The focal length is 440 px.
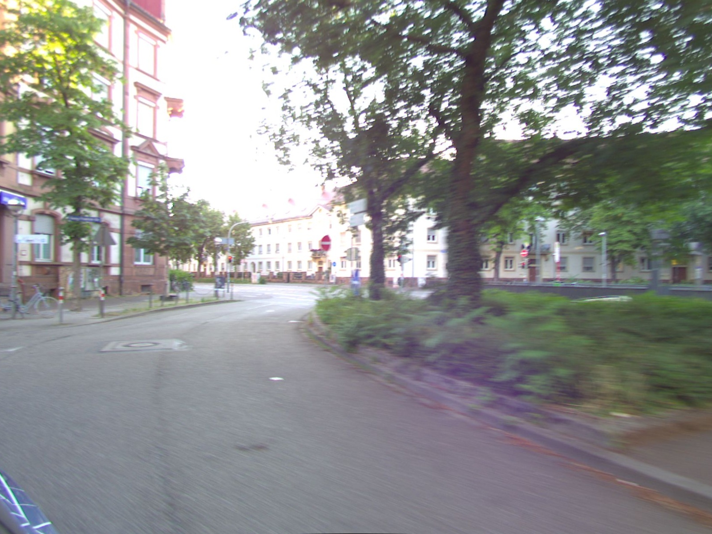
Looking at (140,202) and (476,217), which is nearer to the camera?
(476,217)

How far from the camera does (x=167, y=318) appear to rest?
15086 millimetres

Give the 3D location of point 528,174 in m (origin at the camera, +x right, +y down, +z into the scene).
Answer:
(3.42, -1.78, 8.76)

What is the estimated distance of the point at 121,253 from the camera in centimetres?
2448

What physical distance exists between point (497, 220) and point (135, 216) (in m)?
22.3

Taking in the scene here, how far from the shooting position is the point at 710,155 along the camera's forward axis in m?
10.3

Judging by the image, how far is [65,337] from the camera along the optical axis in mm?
10260

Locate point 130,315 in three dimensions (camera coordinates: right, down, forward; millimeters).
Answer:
(-7849, 1633, 15463)

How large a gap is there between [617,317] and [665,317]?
39.0 inches

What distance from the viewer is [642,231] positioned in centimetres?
3639

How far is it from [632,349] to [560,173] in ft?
13.9

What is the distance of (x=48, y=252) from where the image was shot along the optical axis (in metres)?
20.1

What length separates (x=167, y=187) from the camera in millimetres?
22945

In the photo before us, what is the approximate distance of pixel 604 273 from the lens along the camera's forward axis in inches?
2014

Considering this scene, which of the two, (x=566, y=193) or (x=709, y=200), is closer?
(x=709, y=200)

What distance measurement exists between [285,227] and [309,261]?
28.6 feet

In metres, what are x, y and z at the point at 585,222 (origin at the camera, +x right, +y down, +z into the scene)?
(23.74, -4.45, 45.77)

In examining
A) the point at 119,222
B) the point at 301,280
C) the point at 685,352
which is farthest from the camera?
the point at 301,280

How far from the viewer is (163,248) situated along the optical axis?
862 inches

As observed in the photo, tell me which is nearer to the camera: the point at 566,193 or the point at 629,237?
the point at 566,193

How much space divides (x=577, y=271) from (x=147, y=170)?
46.2 m

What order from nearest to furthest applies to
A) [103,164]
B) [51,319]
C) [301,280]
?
[51,319] → [103,164] → [301,280]

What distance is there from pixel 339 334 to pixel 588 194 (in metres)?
6.36
